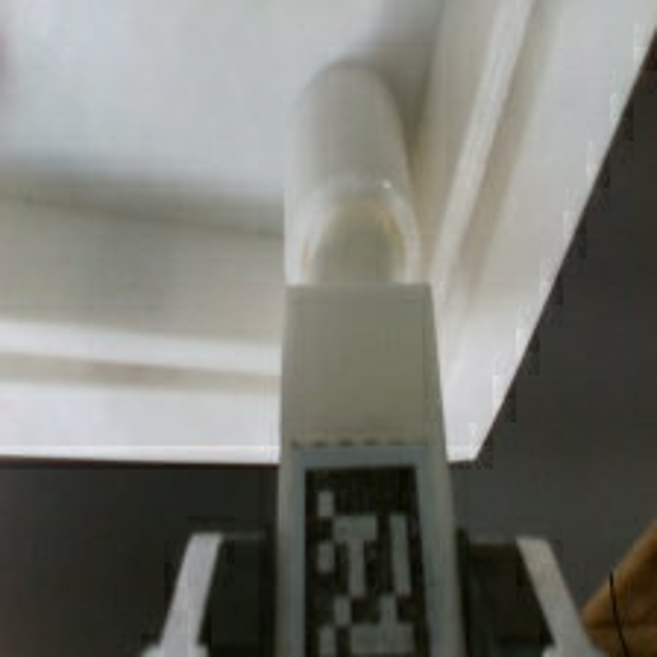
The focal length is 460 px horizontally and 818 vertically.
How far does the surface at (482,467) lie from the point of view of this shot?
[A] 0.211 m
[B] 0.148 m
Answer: [A] 0.211 m
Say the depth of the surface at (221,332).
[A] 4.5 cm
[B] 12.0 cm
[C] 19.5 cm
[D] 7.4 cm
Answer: [B] 12.0 cm
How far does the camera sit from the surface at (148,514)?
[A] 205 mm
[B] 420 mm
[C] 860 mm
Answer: [A] 205 mm
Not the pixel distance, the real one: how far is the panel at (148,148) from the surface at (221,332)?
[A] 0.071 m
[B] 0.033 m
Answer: [B] 0.033 m
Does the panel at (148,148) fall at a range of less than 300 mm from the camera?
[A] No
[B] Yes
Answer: [B] Yes
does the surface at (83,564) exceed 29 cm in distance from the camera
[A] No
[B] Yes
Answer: [A] No
